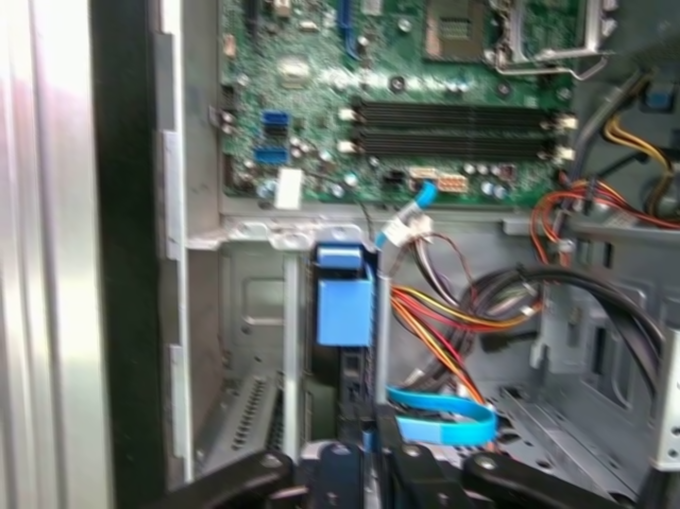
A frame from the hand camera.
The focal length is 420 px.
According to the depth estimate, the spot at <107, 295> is 14.6 cm from the camera.
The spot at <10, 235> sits 31.4 cm from the camera.
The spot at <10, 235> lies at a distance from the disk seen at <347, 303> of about 29.5 cm.
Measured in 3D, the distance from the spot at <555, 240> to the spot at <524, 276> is 4.4 cm.
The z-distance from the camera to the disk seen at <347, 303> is 16.7 cm.
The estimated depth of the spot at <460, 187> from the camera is 29.9 cm.
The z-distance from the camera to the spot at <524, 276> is 27.7 cm.
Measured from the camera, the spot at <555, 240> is 29.5 cm away.
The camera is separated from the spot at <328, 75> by 29.5 cm.
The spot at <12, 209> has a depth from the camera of 31.2 cm.
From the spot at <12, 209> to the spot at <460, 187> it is 33.2 cm.
